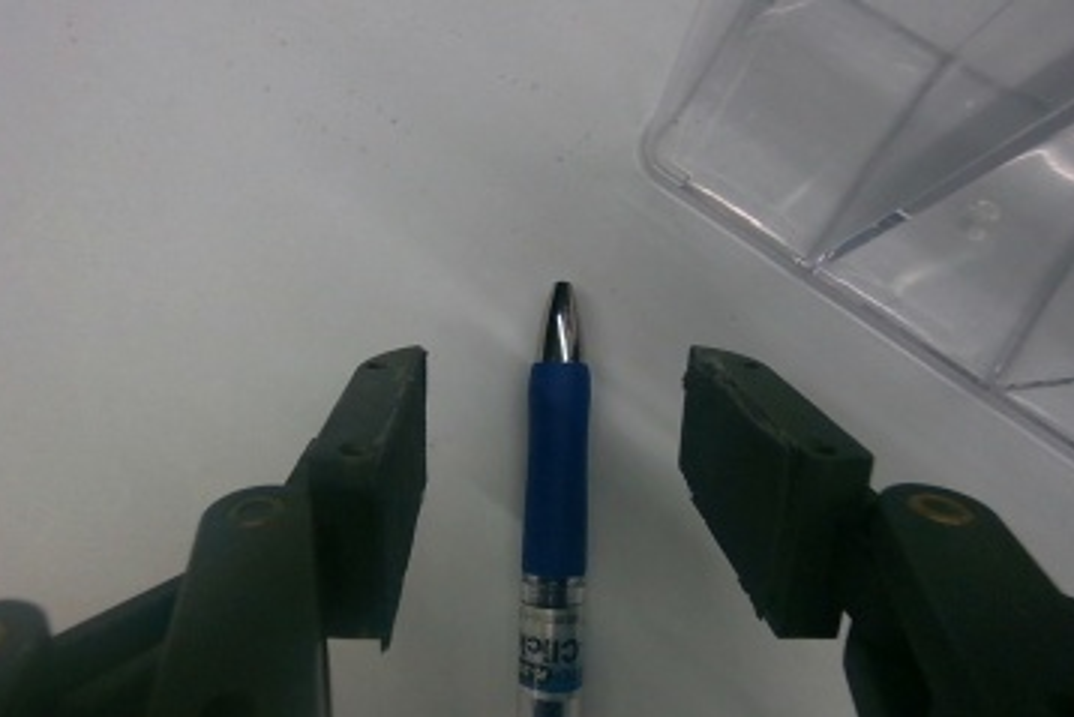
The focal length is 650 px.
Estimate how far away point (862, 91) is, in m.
0.13
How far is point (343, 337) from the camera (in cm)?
13.3
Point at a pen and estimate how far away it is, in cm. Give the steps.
Location: (553, 559)
Edges: (527, 500), (587, 502)
Apparent size = sqrt((587 - 527)^2 + (502 - 500)^2) = 60 px
True size: about 1.1 cm
Depth = focal length * true size / apparent size = 650 * 1.1 / 60 = 11.9 cm
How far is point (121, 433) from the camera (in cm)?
13.2
